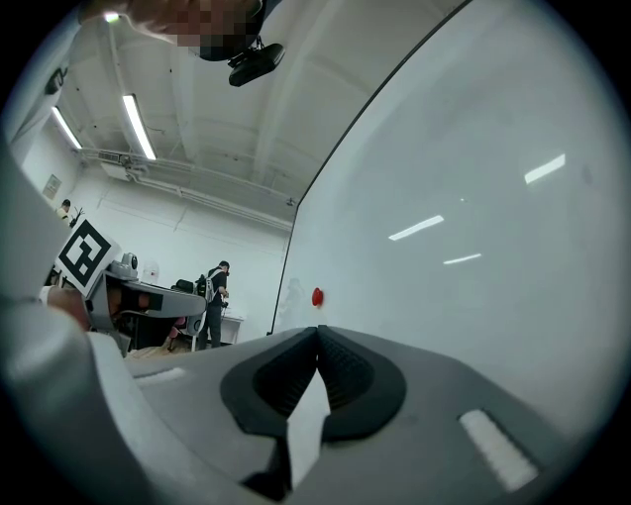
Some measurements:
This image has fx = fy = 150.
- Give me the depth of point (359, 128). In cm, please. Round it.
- 25 cm
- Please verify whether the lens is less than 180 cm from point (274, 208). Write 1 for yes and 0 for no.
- 0
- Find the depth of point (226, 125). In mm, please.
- 1977 mm
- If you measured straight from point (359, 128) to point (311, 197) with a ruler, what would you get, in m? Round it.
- 0.26 m
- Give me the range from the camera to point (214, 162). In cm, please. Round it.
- 278 cm
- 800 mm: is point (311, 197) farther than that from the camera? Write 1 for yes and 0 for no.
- 0
